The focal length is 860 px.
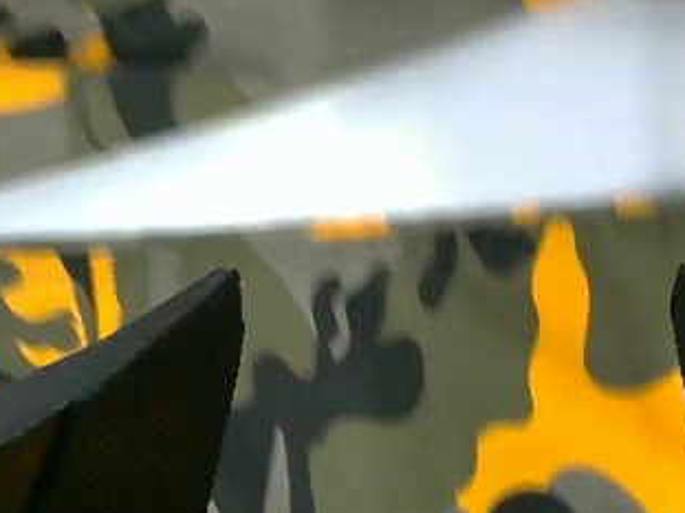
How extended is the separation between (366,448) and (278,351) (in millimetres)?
48

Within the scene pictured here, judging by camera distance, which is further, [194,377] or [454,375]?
[454,375]

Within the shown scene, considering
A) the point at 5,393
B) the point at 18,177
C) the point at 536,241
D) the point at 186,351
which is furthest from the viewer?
the point at 18,177

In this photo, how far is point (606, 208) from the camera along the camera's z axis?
0.945 feet

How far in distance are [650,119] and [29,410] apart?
0.240 m

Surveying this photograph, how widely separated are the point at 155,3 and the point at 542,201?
167 millimetres

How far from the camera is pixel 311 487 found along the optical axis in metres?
0.328

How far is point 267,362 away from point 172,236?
61 millimetres

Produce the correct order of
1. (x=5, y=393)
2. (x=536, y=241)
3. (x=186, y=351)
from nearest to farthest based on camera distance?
(x=5, y=393) < (x=186, y=351) < (x=536, y=241)

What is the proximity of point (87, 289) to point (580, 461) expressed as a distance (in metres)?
0.199

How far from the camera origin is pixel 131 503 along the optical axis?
10.9cm

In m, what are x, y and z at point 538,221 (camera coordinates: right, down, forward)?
(0.069, -0.012, 0.296)

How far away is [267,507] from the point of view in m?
0.334

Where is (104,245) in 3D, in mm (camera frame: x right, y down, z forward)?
(-91, -5, 352)

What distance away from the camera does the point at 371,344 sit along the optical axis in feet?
1.041

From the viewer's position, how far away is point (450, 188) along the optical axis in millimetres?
306

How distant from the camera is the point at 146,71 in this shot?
0.317 m

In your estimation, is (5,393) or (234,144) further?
(234,144)

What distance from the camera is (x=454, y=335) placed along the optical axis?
0.307 meters

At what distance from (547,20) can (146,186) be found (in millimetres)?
166

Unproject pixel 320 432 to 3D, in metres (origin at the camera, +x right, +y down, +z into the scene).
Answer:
(-0.007, 0.064, 0.326)

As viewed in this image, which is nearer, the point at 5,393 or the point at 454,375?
the point at 5,393

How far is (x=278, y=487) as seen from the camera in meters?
0.332
